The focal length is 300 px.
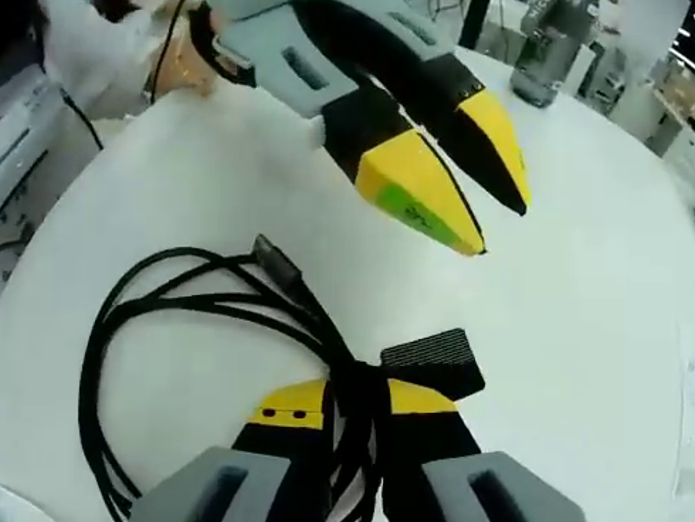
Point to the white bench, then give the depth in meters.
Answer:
(577, 322), 0.154 meters

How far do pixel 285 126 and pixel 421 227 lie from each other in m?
0.17

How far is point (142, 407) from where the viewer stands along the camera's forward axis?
109mm

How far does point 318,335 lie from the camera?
5.46 inches

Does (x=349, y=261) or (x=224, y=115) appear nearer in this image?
(x=349, y=261)

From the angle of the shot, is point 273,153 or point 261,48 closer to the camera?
point 261,48

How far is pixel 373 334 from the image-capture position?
0.14 meters

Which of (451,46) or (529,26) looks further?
(529,26)

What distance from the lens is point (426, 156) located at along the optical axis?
89 mm

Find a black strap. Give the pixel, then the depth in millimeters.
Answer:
[429,361], 137 millimeters

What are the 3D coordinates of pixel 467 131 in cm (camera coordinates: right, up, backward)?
(4.5, 4.9, -9.9)

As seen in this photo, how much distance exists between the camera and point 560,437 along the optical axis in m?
0.12

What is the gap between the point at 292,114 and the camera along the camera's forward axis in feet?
0.76

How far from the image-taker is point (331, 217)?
0.582 feet

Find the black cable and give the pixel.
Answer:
(91, 380)

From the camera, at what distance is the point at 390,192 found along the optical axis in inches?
3.63

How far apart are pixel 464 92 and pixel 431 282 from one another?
0.10 m

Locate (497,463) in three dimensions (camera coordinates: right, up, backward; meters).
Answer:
(0.033, -0.047, -0.050)

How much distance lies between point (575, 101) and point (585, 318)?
47.4 cm

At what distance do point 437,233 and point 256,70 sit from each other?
0.292ft
